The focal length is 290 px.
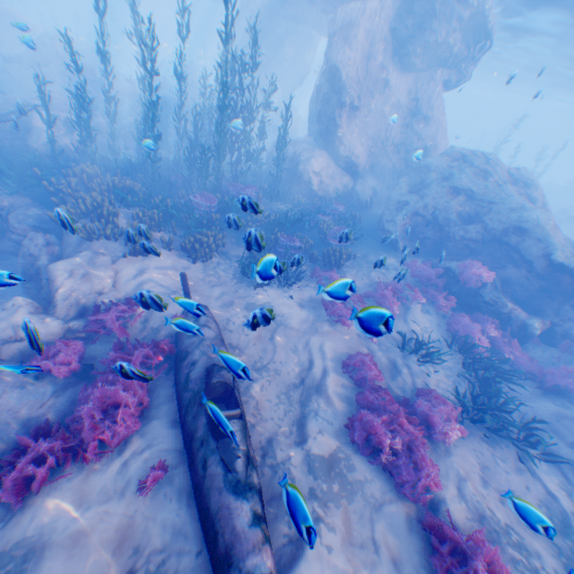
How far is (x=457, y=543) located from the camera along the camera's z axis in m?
4.80

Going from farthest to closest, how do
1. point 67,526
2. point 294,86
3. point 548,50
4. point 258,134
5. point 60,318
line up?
point 294,86 > point 548,50 > point 258,134 > point 60,318 > point 67,526

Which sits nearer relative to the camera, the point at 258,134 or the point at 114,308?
the point at 114,308

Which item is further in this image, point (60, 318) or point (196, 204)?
point (196, 204)

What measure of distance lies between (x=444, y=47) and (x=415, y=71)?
5.27 feet

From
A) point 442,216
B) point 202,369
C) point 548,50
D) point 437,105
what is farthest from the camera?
point 548,50

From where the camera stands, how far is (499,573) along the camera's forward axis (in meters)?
4.57

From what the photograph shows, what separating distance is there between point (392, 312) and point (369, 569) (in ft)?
24.9

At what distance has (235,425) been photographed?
5145 mm

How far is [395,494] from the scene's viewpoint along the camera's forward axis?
220 inches

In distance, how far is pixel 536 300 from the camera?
38.5ft

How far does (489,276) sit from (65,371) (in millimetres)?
14122

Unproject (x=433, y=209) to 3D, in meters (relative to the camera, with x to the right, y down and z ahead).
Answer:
(7.35, -3.89, 14.38)

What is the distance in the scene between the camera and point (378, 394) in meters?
7.79

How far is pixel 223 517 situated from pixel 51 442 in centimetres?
339

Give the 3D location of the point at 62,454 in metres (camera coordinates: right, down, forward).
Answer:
(-3.89, 2.90, 4.97)

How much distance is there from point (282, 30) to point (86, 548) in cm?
3381

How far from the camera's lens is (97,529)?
14.0 feet

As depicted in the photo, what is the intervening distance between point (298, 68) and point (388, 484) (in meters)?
35.1

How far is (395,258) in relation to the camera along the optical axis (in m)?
13.5

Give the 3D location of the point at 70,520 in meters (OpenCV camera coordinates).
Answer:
(-3.28, 3.54, 4.34)

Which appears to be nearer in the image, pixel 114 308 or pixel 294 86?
pixel 114 308

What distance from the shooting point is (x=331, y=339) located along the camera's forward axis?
950 cm
